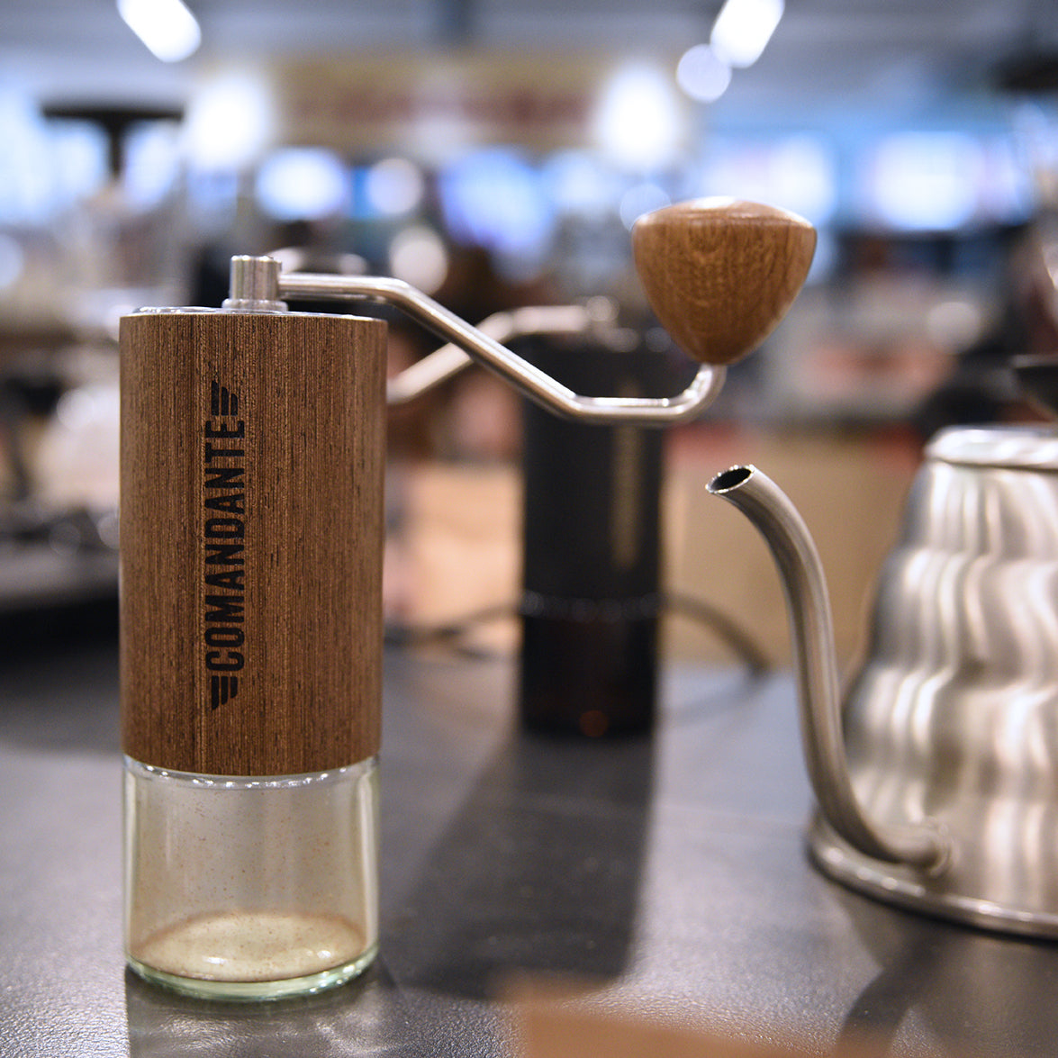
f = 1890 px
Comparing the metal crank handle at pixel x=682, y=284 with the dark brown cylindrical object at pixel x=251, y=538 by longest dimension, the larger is the metal crank handle.
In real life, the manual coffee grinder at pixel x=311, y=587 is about 0.214 metres long.
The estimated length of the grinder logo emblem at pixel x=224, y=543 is 0.073 metres.
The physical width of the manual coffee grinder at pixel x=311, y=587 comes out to 0.068 metres.
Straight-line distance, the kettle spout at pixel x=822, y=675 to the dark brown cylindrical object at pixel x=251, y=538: 0.149 metres.
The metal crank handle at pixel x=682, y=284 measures 0.047 metres across.
